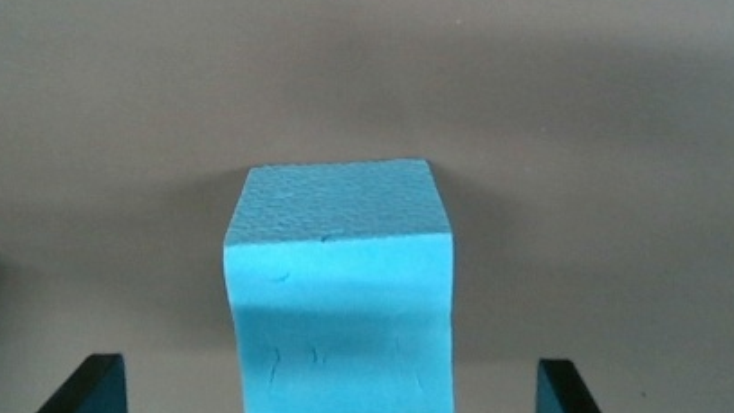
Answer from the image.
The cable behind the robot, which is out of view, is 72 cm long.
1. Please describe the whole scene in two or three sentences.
A bright blue block with a textured top and a few small marks on its front sits on a plain grey surface. Soft shadows fall on the surface around it. The dark tips of a gripper show at the lower left and lower right.
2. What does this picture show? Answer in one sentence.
The picture shows a blue block on a grey surface, with two gripper tips reaching in from the bottom edge.
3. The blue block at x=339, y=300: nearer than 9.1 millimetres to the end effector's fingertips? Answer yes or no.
no
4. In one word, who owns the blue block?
Unknown
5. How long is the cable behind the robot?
The cable behind the robot is 72 cm long.
